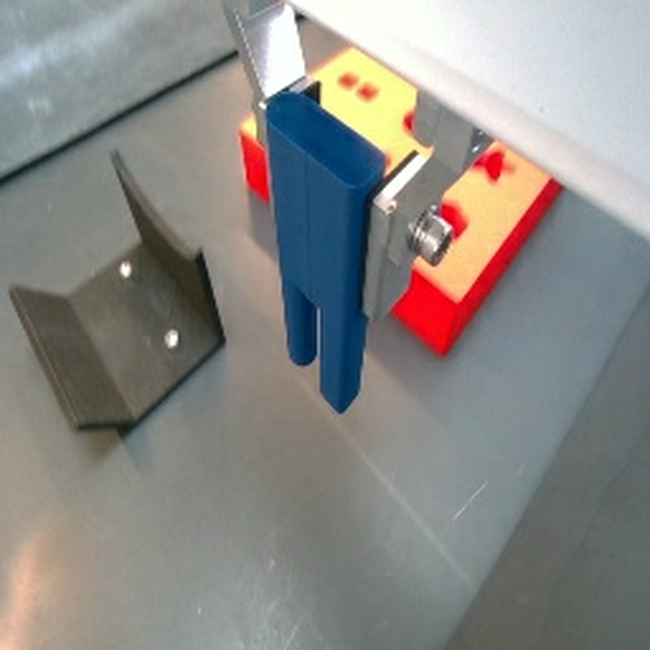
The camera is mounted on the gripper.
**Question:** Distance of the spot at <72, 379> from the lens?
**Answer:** 10.2 inches.

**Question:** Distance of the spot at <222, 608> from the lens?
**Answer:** 8.7 inches.

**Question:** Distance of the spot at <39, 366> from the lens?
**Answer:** 11.8 inches.

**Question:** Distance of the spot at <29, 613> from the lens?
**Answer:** 8.8 inches.

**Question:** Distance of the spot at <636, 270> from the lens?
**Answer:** 13.0 inches.

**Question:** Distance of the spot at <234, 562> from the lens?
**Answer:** 9.1 inches.

